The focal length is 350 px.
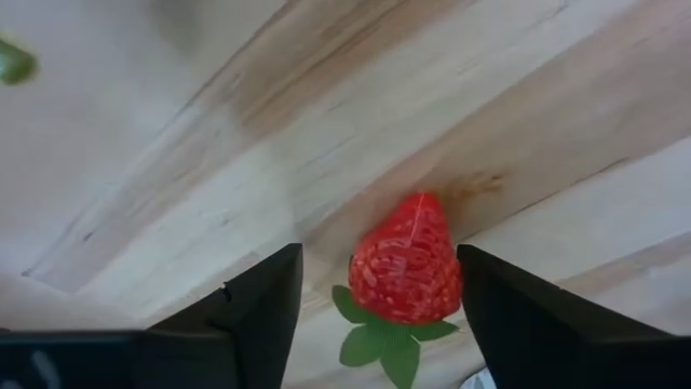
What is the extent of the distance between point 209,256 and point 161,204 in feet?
0.082

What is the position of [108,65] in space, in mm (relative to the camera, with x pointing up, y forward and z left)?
(28, 73, 51)

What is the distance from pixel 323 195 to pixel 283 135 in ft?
0.071

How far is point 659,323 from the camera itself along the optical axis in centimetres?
15.7

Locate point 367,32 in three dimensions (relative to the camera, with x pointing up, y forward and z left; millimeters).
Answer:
(33, 70, -4)

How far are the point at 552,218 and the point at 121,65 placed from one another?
0.401 ft

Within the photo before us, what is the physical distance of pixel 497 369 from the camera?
83 mm

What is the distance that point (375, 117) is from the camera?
8.3 centimetres

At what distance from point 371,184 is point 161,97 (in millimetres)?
55

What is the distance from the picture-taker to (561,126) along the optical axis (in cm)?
8.6

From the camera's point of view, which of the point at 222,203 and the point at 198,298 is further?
the point at 198,298

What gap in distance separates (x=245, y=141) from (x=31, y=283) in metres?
0.106

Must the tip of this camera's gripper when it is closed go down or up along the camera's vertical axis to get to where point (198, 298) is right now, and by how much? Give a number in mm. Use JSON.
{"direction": "down", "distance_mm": 19}

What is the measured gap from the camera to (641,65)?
0.076m

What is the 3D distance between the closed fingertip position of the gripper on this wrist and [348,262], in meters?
0.015

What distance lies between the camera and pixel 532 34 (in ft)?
0.233

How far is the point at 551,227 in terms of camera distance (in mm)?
112

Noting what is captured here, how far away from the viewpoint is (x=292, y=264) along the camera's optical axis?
3.56 inches

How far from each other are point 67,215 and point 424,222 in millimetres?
103

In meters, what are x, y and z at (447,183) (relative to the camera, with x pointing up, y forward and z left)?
(0.004, 0.098, -0.028)

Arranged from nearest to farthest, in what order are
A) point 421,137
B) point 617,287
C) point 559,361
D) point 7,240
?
point 559,361, point 421,137, point 7,240, point 617,287

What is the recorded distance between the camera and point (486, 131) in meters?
0.086

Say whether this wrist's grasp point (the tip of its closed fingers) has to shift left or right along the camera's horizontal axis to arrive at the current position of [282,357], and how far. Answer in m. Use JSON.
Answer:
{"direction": "left", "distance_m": 0.026}

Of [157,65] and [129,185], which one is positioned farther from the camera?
[129,185]

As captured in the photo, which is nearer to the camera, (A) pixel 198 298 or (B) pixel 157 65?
(B) pixel 157 65

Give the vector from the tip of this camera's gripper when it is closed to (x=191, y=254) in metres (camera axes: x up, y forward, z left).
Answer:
(0.000, 0.006, 0.062)

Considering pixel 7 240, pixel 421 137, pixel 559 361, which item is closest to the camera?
pixel 559 361
